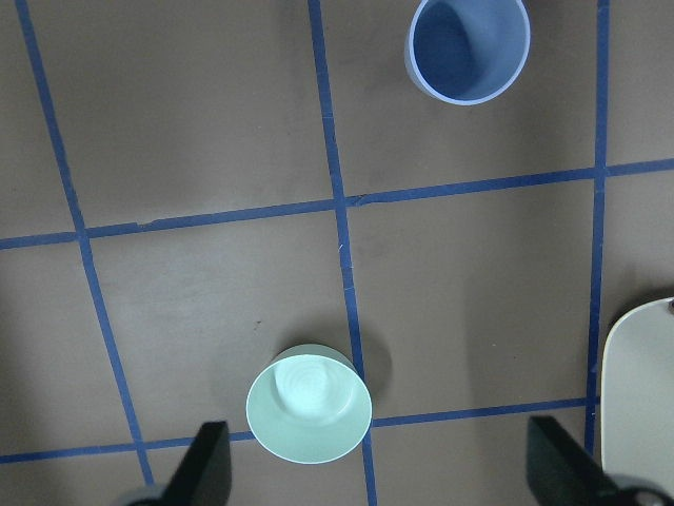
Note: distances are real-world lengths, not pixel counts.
<question>Based on this photo, what's the distance between the spot at pixel (293, 347) and the spot at pixel (582, 122)?</question>
<answer>0.334 meters</answer>
<question>Based on this photo, what's the distance between the spot at pixel (248, 352) and the spot at pixel (399, 276)?</question>
<answer>0.170 meters</answer>
<question>Based on this photo, what's the distance between the spot at pixel (291, 34) and the spot at pixel (25, 481)?</question>
<answer>0.551 meters</answer>
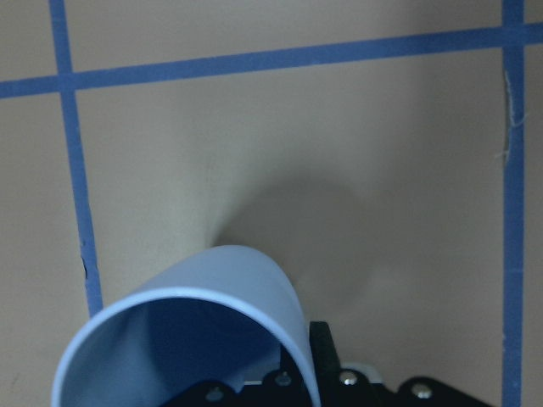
<question>Based on this photo, what's the distance between the spot at pixel (258, 217) and the spot at pixel (183, 118)?</question>
<answer>0.069 meters</answer>
<question>Based on this photo, what's the distance between the spot at pixel (174, 387) and the spot at pixel (442, 186)?</question>
<answer>0.161 meters</answer>
<question>Based on this photo, what's the distance between the spot at pixel (291, 365) and the spot at pixel (105, 85)?</question>
<answer>0.182 meters</answer>
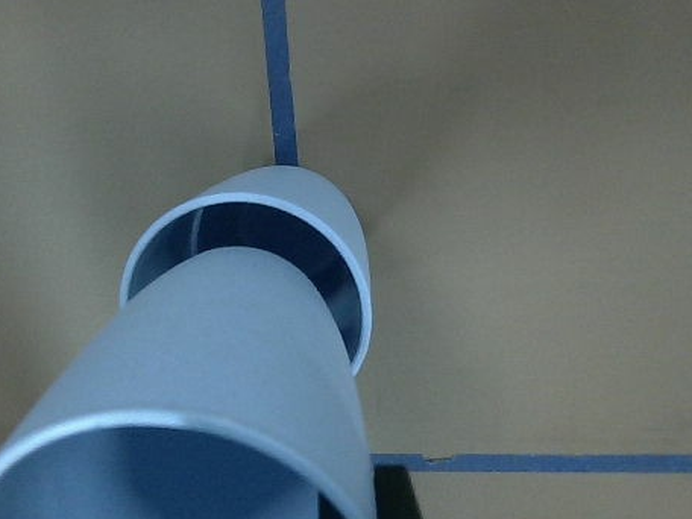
<question>Based on this photo, what's the distance between the spot at pixel (408, 465) and the spot at pixel (478, 135)?</question>
<answer>0.162 meters</answer>
<question>Based on this photo, what's the distance between the spot at pixel (515, 342) and the spot at pixel (604, 418)?</question>
<answer>0.056 meters</answer>
<question>Based on this photo, what's the distance between the spot at pixel (487, 88) and the spot at pixel (528, 93)?</question>
<answer>0.016 meters</answer>
